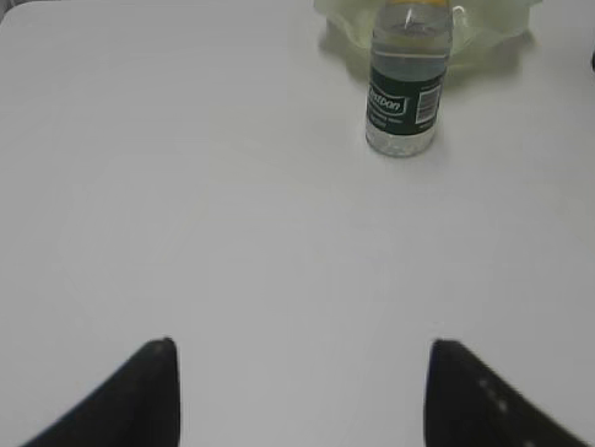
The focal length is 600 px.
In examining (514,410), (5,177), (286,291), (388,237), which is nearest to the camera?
(514,410)

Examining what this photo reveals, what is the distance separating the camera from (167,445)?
0.110 metres

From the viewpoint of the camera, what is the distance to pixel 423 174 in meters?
0.491

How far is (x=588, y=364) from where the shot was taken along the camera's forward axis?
1.241 feet

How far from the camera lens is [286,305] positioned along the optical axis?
408mm

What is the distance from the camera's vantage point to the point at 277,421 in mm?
354

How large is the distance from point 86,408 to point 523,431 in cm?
6.3

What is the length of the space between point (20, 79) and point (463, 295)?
1.504 feet

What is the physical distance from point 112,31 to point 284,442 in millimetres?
481

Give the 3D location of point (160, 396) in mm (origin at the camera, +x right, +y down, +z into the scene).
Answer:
(-24, 30, 104)

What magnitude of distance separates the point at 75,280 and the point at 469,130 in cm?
34.5

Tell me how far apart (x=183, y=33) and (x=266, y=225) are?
0.941 feet

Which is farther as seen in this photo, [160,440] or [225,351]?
[225,351]

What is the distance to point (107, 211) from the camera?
46.7cm

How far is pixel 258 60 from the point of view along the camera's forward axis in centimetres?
60.2

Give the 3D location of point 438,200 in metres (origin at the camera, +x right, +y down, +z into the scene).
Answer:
(0.110, -0.018, 0.471)

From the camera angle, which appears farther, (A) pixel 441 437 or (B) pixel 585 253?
(B) pixel 585 253

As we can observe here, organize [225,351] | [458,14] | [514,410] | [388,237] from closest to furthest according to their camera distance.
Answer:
[514,410], [225,351], [388,237], [458,14]

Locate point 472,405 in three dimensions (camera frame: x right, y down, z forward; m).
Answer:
(0.027, 0.028, 0.092)

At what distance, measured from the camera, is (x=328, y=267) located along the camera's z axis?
1.410 ft

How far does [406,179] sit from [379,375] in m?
0.176

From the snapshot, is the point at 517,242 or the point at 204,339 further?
the point at 517,242

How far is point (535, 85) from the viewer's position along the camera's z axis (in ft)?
1.872
